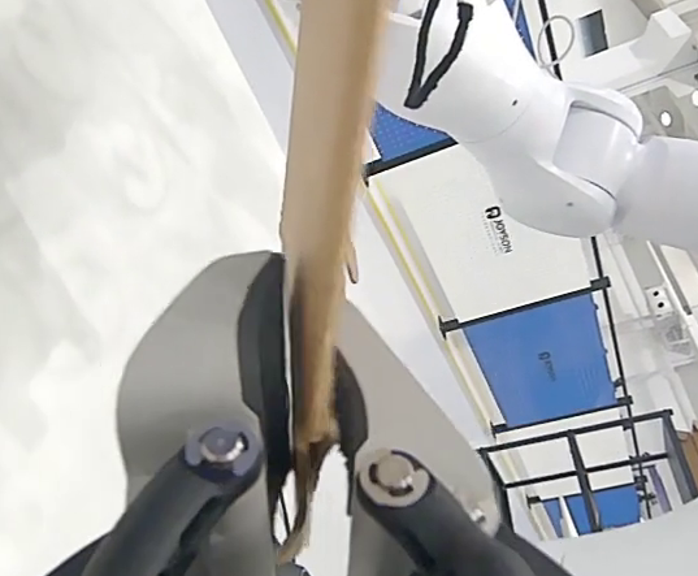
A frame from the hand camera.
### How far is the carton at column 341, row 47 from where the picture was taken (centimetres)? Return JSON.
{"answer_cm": 9.7}

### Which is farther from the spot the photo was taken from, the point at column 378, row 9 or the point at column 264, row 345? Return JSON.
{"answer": "point at column 264, row 345"}

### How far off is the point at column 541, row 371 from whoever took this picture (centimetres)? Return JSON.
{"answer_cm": 412.5}

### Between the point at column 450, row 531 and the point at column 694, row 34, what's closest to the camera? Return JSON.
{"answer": "point at column 450, row 531"}

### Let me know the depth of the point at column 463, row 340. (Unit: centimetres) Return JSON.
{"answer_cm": 411.3}

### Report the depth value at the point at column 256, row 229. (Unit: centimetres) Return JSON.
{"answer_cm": 55.7}

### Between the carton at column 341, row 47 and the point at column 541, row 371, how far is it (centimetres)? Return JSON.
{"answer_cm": 426.1}

